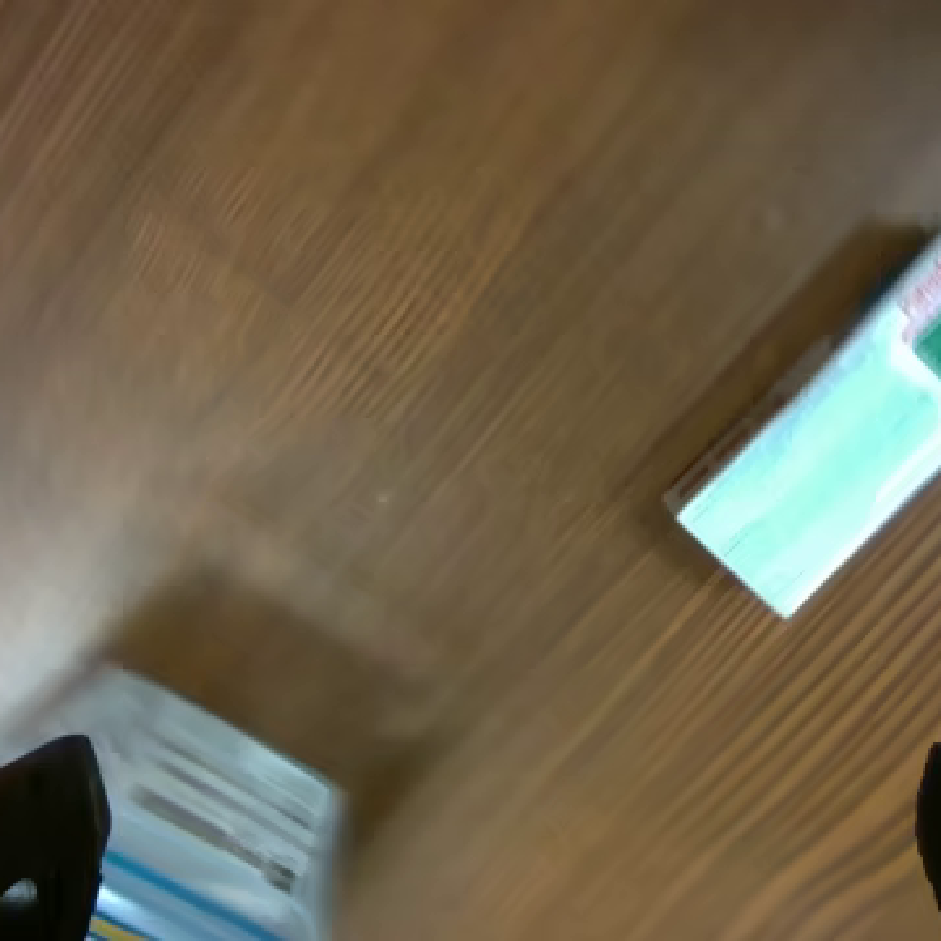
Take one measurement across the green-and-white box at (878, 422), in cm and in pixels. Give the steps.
Physical span ≈ 4.8 cm
Edges: (824, 364), (929, 476)
Span in pixels = sqrt((929 - 824)^2 + (476 - 364)^2) = 154 px
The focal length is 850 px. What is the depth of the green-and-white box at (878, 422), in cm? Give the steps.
Distance from the camera = focal length * physical span / span in pixels = 850 * 4.8 / 154 = 26.5 cm
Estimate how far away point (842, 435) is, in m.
0.254
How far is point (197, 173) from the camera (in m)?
0.258
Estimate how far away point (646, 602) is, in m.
0.297
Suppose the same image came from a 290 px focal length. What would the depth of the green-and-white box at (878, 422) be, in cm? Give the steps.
Distance from the camera = focal length * physical span / span in pixels = 290 * 4.8 / 154 = 9.0 cm
